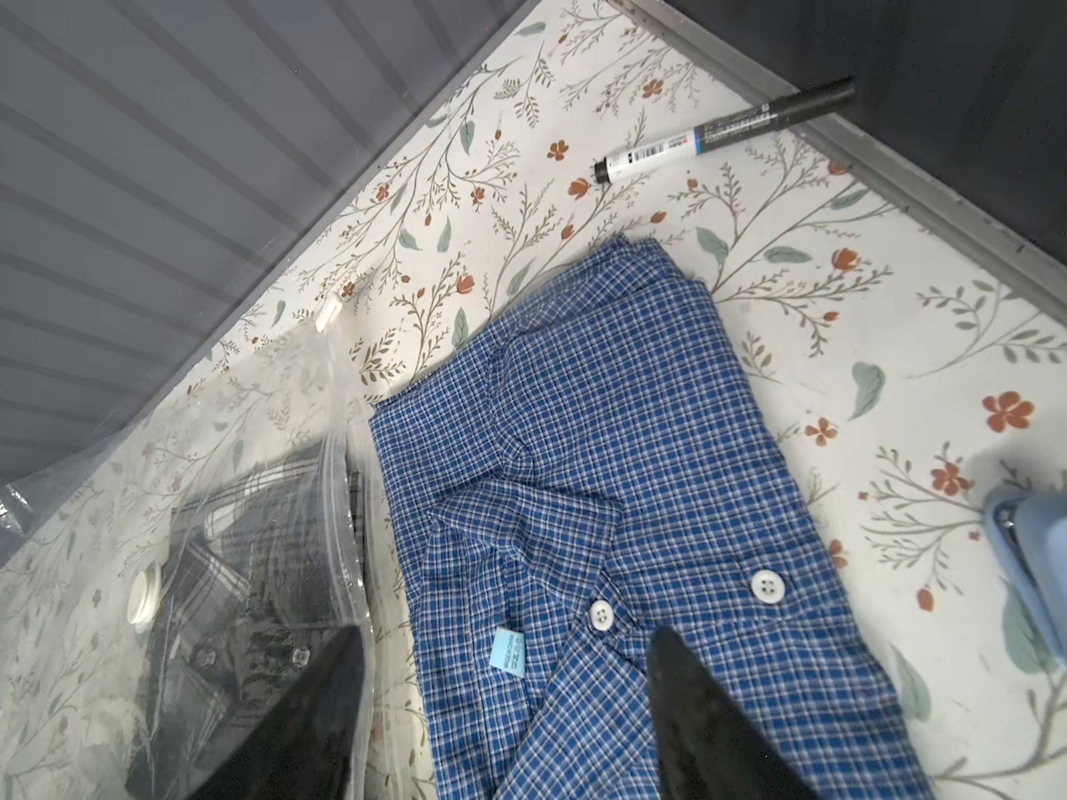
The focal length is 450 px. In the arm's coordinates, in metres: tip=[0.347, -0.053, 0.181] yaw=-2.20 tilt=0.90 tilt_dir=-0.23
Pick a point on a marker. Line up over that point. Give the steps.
Marker: pixel (721, 133)
Going straight down, the gripper lands at: (647, 607)
Offset right in the image ≈ 0.068 m
Offset up in the image ≈ 0.260 m
Image right, in the arm's axes = (cos(yaw), sin(yaw)) = (cos(-2.20), sin(-2.20)) = (-0.589, -0.808)
Image up, in the arm's axes = (-sin(yaw), cos(yaw)) = (0.808, -0.589)
Move = offset right × image right + offset up × image up = 0.068 × (-0.589, -0.808) + 0.260 × (0.808, -0.589) = (0.170, -0.208) m
New position = tip + move = (0.347, -0.053) + (0.170, -0.208) = (0.517, -0.261) m
Length of the move = √(0.170² + (-0.208)²) = 0.269 m
Lined up before the move (within 0.02 m)? 0.269 ≥ 0.02, so no
